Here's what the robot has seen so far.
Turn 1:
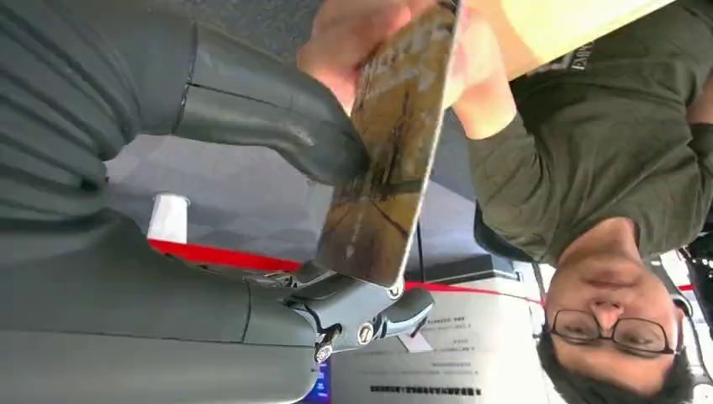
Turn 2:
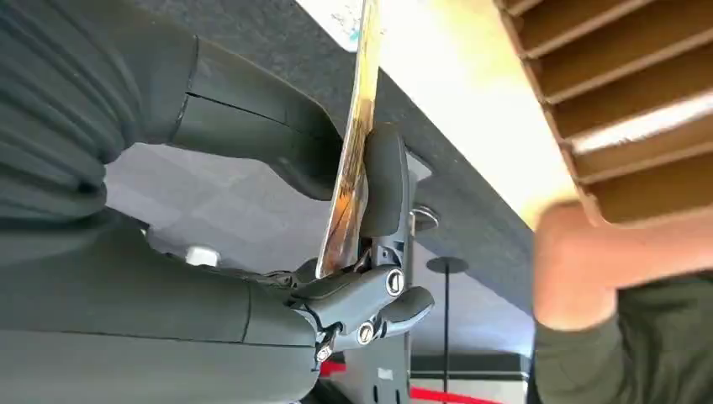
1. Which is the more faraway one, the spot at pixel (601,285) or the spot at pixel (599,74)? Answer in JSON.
{"estimate": "spot at pixel (601,285)"}
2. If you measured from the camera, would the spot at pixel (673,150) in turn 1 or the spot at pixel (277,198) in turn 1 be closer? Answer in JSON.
{"estimate": "spot at pixel (673,150) in turn 1"}
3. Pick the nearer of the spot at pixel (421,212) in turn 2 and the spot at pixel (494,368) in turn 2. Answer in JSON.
{"estimate": "spot at pixel (421,212) in turn 2"}
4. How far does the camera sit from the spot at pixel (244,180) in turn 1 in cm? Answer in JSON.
{"estimate_cm": 229}
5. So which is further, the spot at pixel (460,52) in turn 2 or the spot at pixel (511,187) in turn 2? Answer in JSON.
{"estimate": "spot at pixel (511,187) in turn 2"}
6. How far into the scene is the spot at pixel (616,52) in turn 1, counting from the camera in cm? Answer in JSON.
{"estimate_cm": 64}
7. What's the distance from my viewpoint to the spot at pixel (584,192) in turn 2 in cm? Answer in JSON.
{"estimate_cm": 21}
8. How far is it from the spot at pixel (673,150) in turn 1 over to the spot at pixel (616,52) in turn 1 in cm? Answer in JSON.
{"estimate_cm": 20}
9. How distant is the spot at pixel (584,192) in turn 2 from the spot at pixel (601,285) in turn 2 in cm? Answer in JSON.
{"estimate_cm": 27}
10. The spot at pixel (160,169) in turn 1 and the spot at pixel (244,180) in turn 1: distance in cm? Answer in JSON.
{"estimate_cm": 47}
